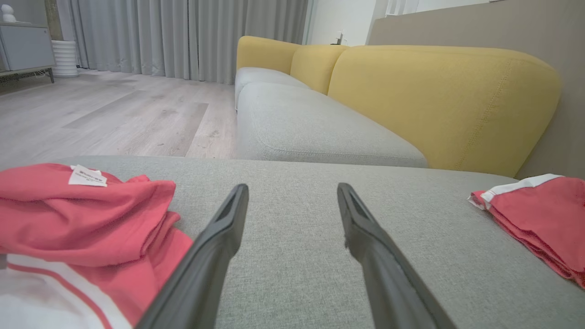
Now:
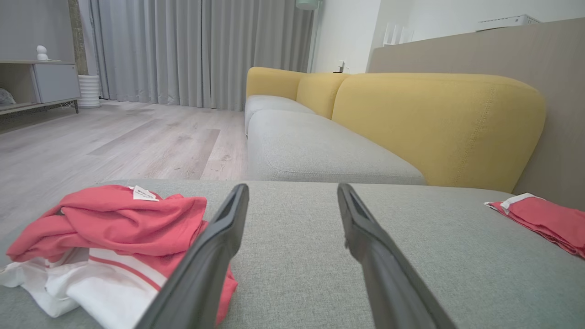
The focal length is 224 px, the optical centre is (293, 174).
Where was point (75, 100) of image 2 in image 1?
[49, 68]
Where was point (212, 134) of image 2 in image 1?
[199, 108]
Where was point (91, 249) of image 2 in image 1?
[9, 255]
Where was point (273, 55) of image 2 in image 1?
[266, 23]
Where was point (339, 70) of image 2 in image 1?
[337, 42]
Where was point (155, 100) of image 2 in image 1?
[138, 70]
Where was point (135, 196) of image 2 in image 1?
[73, 180]
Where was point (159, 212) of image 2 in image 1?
[103, 202]
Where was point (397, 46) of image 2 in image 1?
[401, 17]
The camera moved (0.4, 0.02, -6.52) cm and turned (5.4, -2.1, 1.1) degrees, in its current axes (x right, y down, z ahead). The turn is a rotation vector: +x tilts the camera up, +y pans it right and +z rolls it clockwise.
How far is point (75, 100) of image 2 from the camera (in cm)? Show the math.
Match in image 1: (49, 68)
Lens distortion: too large to triangulate
Depth ≈ 215.3 cm
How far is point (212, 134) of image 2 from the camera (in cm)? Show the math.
Match in image 1: (199, 108)
Lens distortion: small
Without the rotation = (199, 108) rotated by (-5.4, 2.1, -1.1) degrees = (209, 133)
Disparity in x = 209 - 212 = -3 px, too small to triangulate
Depth ≈ 207.0 cm
